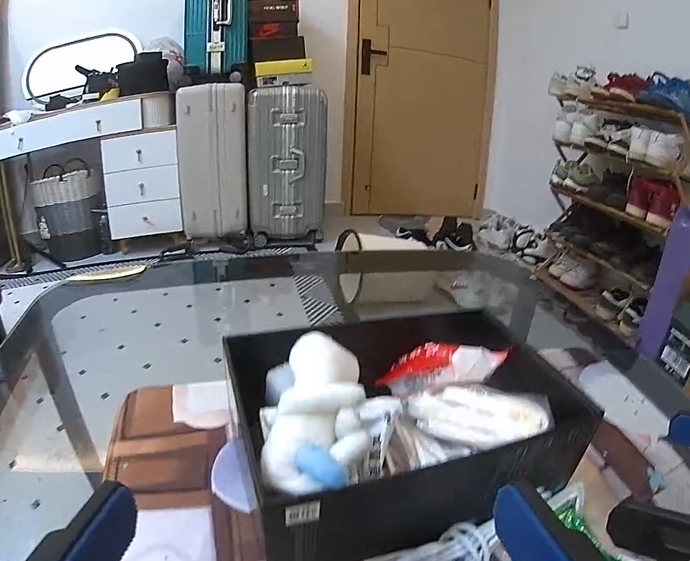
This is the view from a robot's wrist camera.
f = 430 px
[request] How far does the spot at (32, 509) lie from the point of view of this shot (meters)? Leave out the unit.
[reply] 0.178
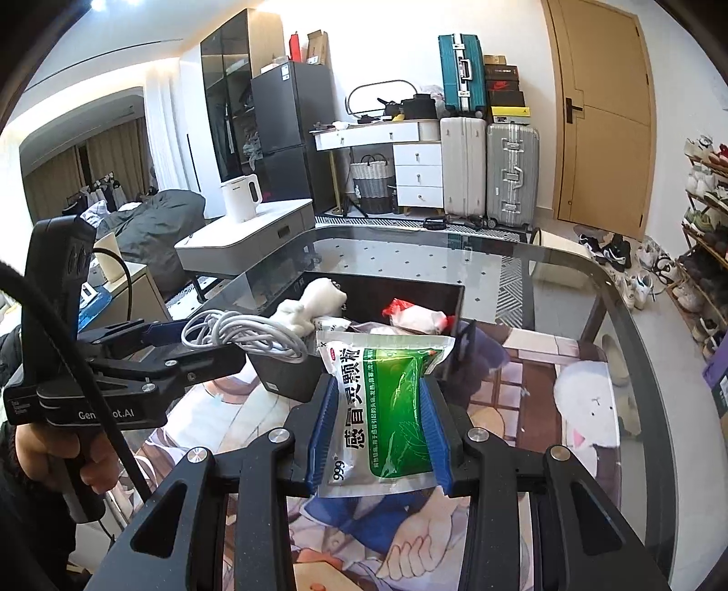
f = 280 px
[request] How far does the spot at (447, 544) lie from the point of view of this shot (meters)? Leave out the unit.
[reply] 0.138
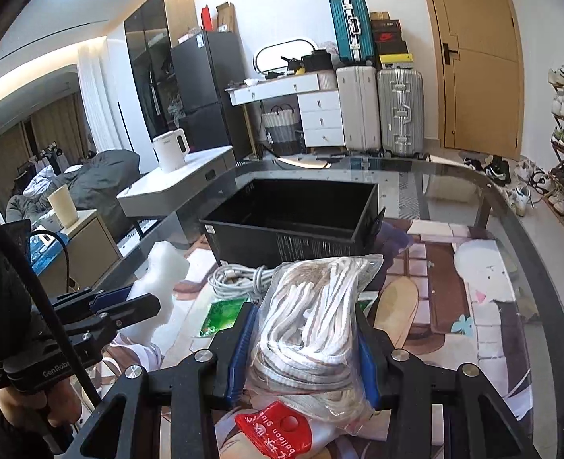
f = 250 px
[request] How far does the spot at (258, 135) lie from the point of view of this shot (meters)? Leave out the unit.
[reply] 2.445
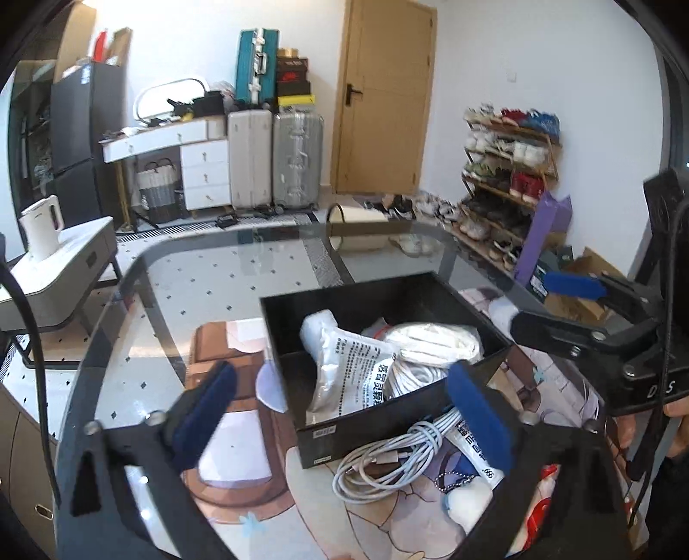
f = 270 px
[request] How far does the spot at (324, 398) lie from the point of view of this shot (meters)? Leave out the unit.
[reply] 0.167
